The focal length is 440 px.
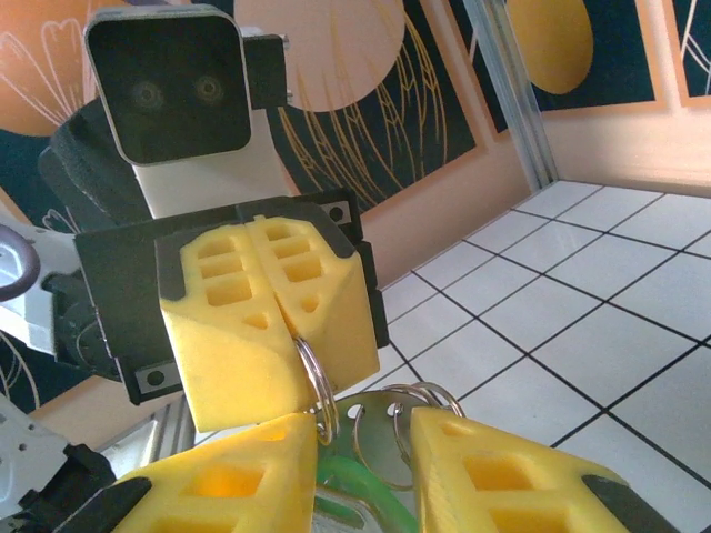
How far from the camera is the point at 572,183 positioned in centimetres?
70.8

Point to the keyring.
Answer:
(317, 383)

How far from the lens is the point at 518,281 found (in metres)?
0.55

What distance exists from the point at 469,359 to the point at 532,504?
1.428 ft

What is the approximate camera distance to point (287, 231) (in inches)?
5.21

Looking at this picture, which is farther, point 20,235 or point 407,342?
point 407,342

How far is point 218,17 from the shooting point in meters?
0.13

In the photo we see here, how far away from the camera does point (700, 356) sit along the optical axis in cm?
34.7

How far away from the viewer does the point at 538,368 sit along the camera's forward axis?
0.42 meters

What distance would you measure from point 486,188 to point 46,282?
0.69m

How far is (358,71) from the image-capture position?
67.4 cm

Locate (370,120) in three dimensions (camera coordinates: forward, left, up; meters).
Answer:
(0.698, -0.024, 0.240)

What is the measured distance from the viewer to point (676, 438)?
30.4 centimetres

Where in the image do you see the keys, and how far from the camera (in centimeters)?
[384, 439], 10.7 centimeters

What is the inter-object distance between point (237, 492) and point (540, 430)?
349 millimetres

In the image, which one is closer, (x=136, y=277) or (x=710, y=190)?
(x=136, y=277)

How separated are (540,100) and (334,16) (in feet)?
1.17

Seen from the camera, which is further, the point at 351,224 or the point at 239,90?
the point at 351,224

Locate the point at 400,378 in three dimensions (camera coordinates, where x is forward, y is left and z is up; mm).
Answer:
(505, -52, -123)
